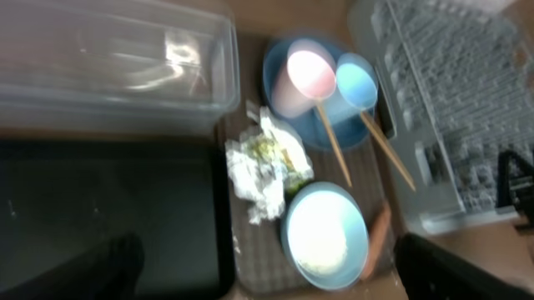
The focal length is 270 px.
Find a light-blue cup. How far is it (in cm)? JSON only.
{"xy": [321, 198], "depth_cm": 37.4}
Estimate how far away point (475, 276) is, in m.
0.067
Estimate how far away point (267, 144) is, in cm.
36.0
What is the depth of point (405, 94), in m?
0.463
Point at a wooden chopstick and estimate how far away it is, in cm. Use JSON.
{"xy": [371, 125], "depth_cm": 42.8}
